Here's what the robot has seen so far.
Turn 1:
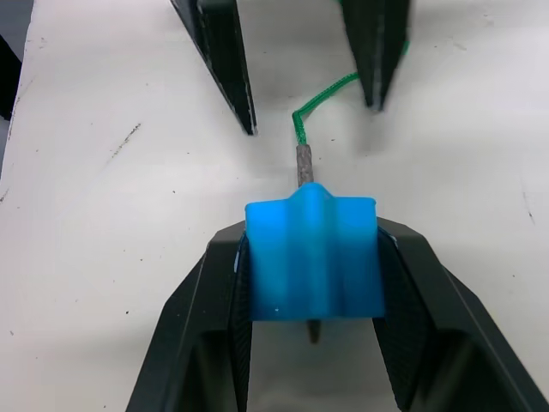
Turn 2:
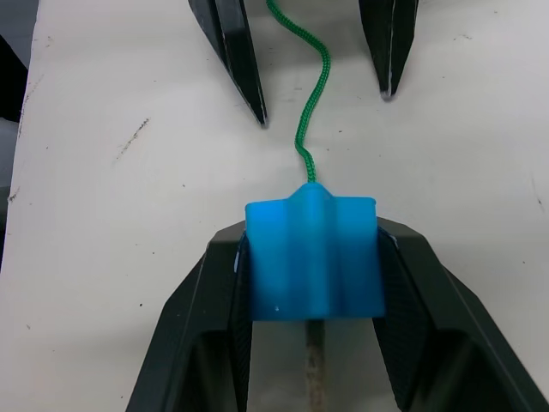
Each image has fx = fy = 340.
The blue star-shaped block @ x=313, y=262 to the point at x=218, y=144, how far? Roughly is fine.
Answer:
2 in.
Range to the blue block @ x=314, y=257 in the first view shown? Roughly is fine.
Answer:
3 in.
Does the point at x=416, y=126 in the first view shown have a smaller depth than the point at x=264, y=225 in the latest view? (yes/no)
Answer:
No.
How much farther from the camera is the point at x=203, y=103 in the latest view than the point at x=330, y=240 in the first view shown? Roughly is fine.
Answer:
2 in.
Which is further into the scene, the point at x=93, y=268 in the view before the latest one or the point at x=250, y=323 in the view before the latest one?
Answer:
The point at x=93, y=268 in the view before the latest one.
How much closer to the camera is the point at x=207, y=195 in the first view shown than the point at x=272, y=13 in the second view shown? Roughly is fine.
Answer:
1 in.
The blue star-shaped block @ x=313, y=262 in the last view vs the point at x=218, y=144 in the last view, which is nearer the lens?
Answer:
The blue star-shaped block @ x=313, y=262 in the last view.
